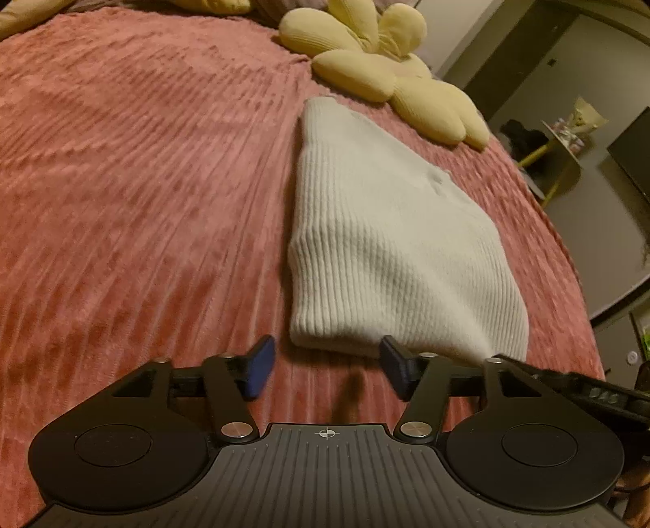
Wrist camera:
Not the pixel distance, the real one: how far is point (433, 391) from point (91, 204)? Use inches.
8.7 inches

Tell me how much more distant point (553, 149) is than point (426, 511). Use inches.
67.0 inches

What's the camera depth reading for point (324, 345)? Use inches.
6.6 inches

